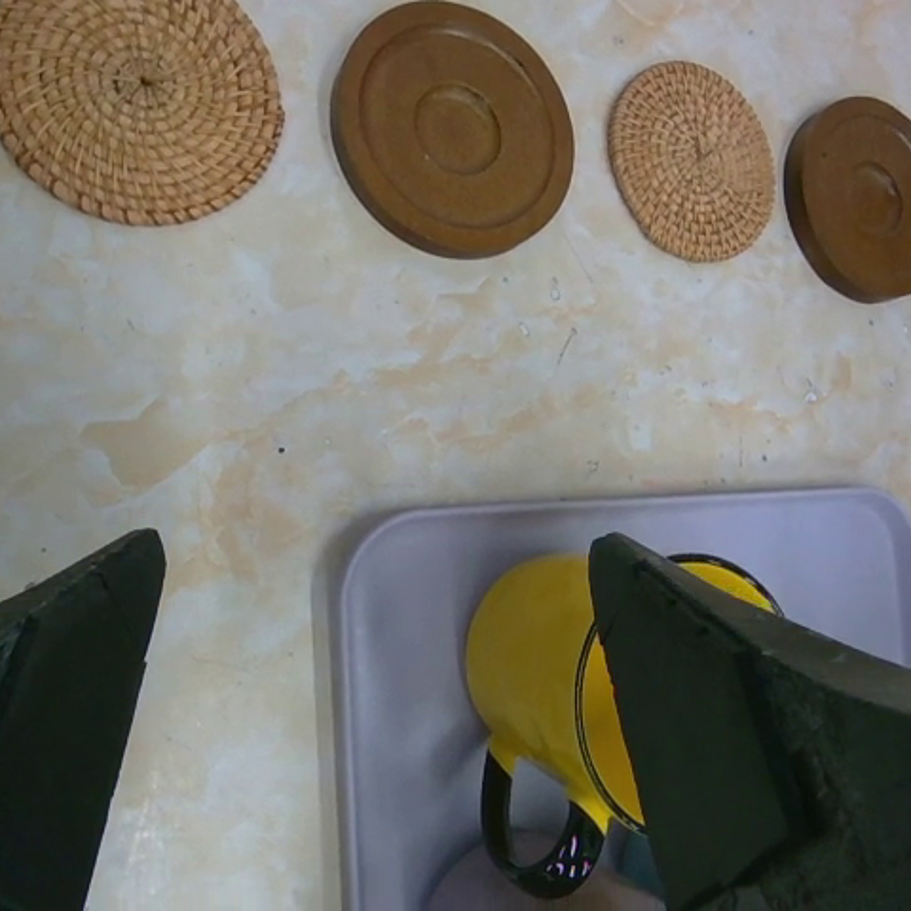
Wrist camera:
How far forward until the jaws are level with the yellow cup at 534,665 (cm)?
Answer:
About 2.4 cm
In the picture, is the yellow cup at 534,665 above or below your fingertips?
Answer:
Below
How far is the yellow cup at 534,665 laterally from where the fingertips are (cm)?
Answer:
Right 5.3 cm
